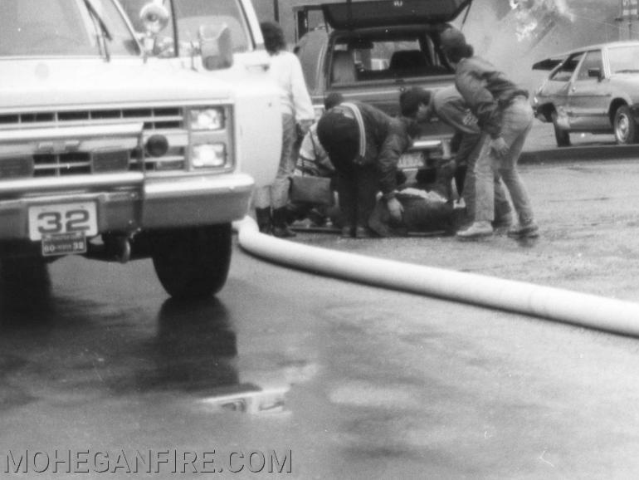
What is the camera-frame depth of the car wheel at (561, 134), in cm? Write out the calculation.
Edges: (555, 122), (560, 147)
Real size across the line of sight ≈ 38.4 cm
Size in pixels = sqrt((560 - 555)^2 + (147 - 122)^2) = 25 px
Focal length ≈ 1520 px
Depth = focal length * real size / size in pixels = 1520 * 38.4 / 25 = 2334.7 cm
